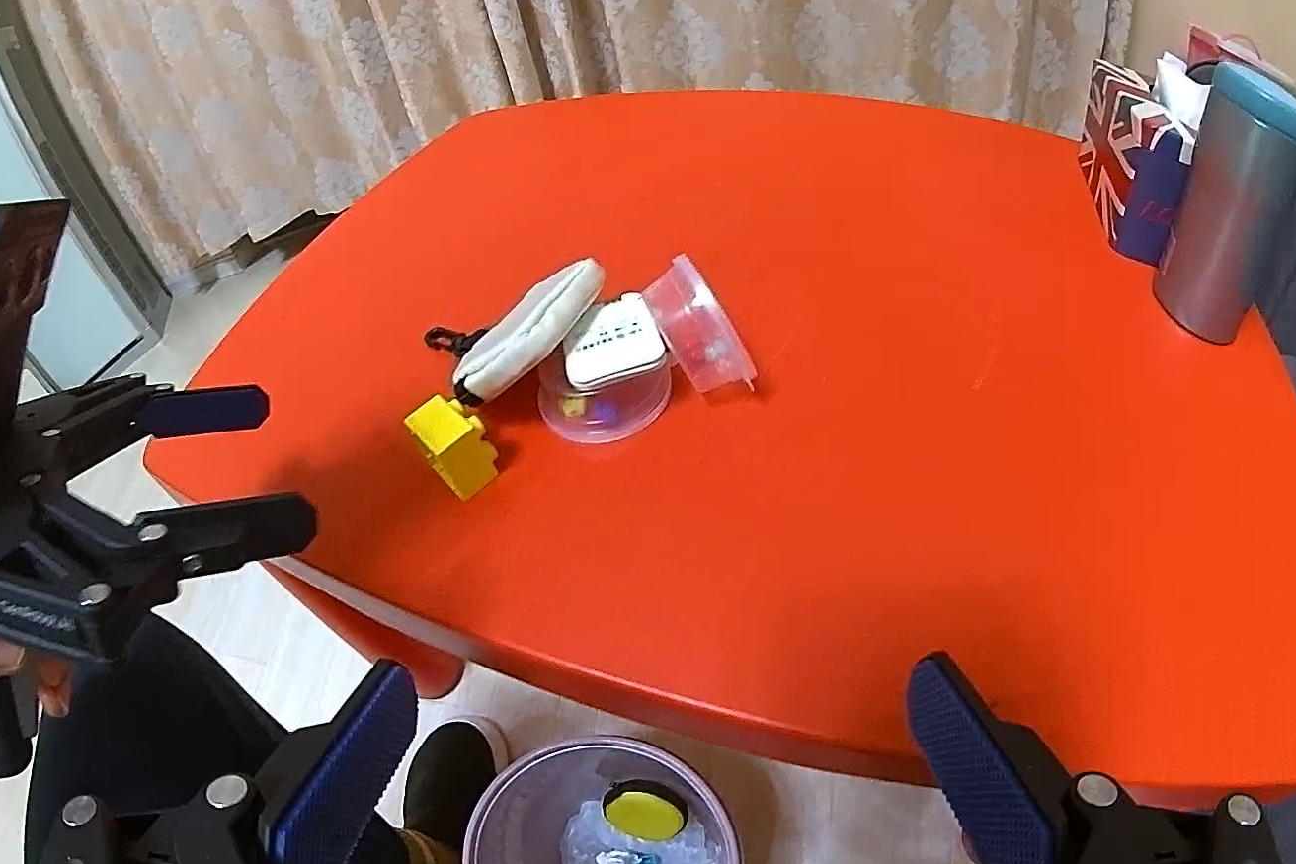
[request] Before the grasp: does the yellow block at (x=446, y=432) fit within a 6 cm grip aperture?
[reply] Yep
